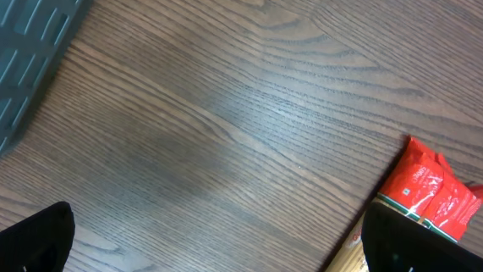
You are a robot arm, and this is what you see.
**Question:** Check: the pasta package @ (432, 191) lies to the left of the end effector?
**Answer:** no

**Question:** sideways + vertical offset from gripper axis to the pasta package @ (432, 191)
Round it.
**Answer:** Move 20 centimeters right and 10 centimeters down.

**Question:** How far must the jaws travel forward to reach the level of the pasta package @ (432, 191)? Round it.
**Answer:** Close to 12 centimeters.

